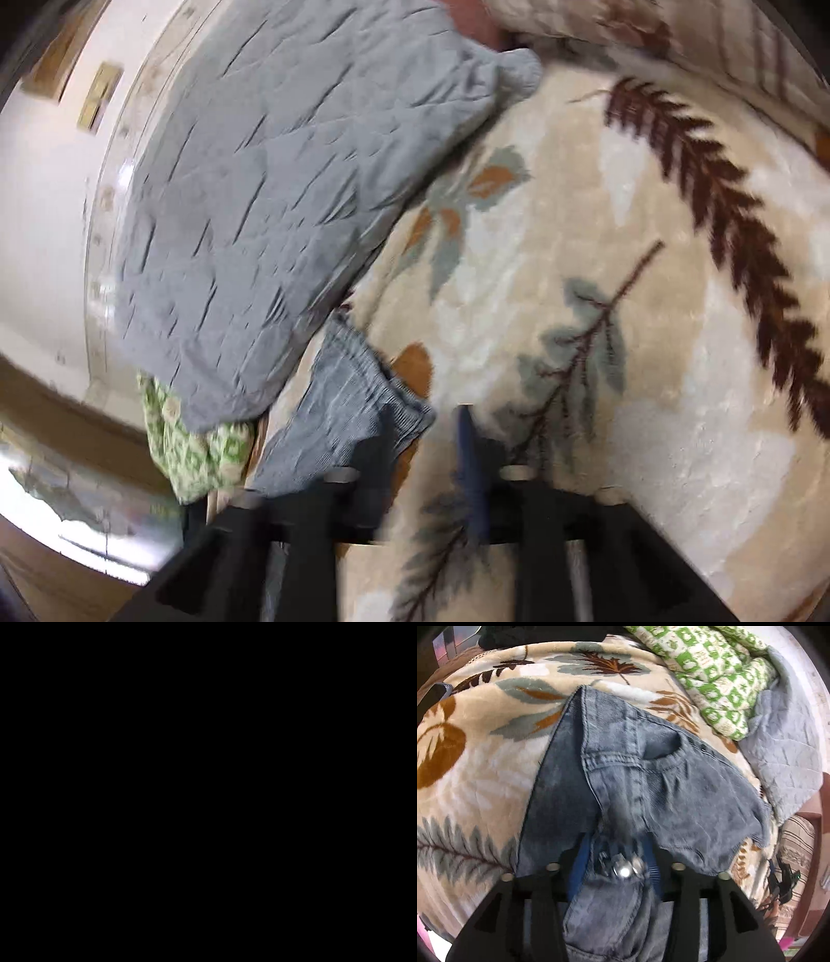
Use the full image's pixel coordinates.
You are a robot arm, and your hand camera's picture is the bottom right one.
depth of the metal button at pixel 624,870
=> 0.121 meters.
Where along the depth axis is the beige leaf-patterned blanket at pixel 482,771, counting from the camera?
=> 0.110 meters.
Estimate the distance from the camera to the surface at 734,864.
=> 0.244 meters.
